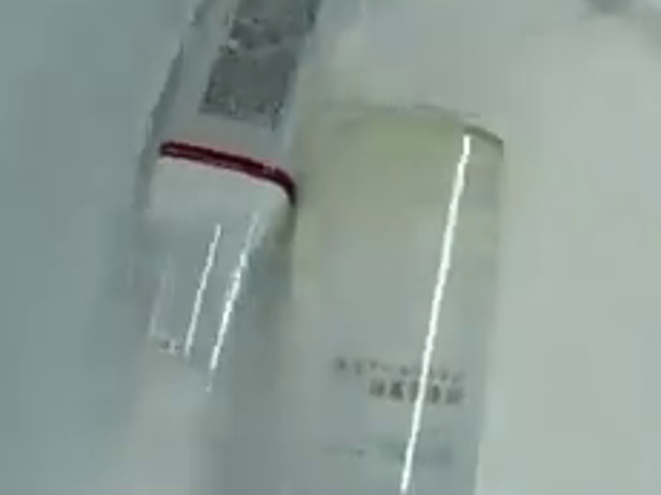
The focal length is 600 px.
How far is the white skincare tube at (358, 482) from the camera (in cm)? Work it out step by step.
Actual size ≈ 3.2 cm
Endpoints: (286, 475), (471, 494)
Size in the image = sqrt((471 - 286)^2 + (494 - 475)^2) = 186 px
Distance = focal length * actual size / size in the image = 600 * 3.2 / 186 = 10.3 cm
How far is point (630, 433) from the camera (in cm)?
15.2
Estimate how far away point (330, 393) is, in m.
0.10
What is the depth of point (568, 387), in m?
0.15
